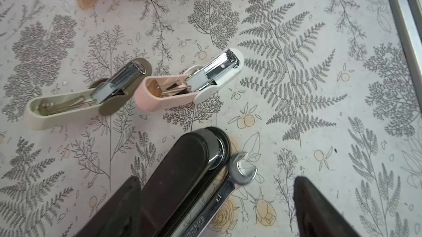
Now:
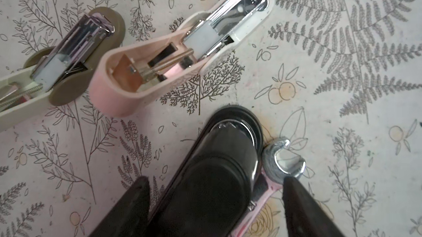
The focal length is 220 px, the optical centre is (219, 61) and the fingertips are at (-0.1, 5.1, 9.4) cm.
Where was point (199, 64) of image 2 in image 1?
[194, 93]
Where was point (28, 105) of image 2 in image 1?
[89, 109]
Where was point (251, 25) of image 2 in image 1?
[228, 76]
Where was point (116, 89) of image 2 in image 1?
[149, 94]
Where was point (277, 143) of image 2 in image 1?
[240, 154]
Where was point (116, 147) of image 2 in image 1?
[132, 149]
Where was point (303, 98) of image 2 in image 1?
[259, 126]
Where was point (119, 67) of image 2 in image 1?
[151, 84]
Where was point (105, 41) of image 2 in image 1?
[138, 78]
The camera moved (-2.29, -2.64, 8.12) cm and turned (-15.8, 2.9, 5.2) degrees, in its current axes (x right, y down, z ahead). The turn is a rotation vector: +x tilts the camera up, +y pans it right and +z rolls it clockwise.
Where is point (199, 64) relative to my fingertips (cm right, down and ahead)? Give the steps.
In image 1: (194, 93)
Lens distortion: small, but non-square pixels can throw off triangulation
Depth: about 11.5 cm
Right of the camera = (x - centre x) * depth / focal length = (199 - 219) * 11.5 / 220 = -1.0 cm
Down from the camera = (y - centre y) * depth / focal length = (64 - 61) * 11.5 / 220 = 0.2 cm
Offset = (right, down, depth) - fingertips = (-1.0, 0.2, 11.5) - (-0.1, 5.1, 9.4) = (-0.9, -4.9, 2.1) cm
Between the fingers? no
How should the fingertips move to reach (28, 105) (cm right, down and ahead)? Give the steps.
In image 1: (89, 109)
Lens distortion: small
Without the rotation = (89, 109) rotated by (15.8, -2.9, -5.2) degrees = (80, 60)
Parallax in x = 80 - 28 = 52 px
Pixels from centre = 80 - 219 = -139 px
Depth = (focal length * move right - pixels from centre * move ahead) / parallax = (220 * (-2.29) - (-139) * 8.12) / 52 = (-503.8 - (-1128.68)) / 52 = 624.88 / 52 = 12.0 cm
Right of the camera: about -10.4 cm
Down from the camera: about 2.2 cm
Offset = (right, down, depth) - fingertips = (-10.4, 2.2, 12.0) - (-0.1, 5.1, 9.4) = (-10.3, -2.9, 2.6) cm
Between the fingers? no
